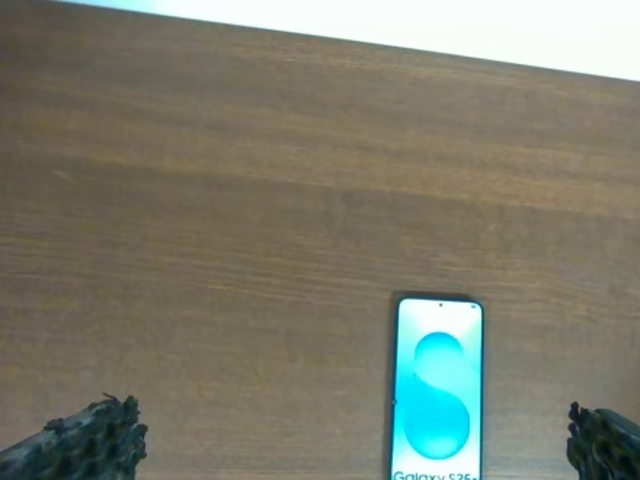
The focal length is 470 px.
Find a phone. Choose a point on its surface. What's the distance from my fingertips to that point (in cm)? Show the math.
Where the fingertips would meet: pixel (361, 429), depth ~ 9.5 cm
Phone: pixel (441, 322), depth ~ 40.2 cm
Forward = object depth - fingertip depth = 40.2 - 9.5 = 30.7 cm
Right of the fingertips ~ 6.5 cm
Down from the fingertips ~ 1.7 cm
Distance = sqrt(forward**2 + right**2 + down**2) = sqrt(30.7**2 + 6.5**2 + 1.7**2) = 31.4 cm
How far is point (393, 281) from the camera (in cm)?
41.4
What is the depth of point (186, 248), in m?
0.40
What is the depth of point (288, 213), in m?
0.42
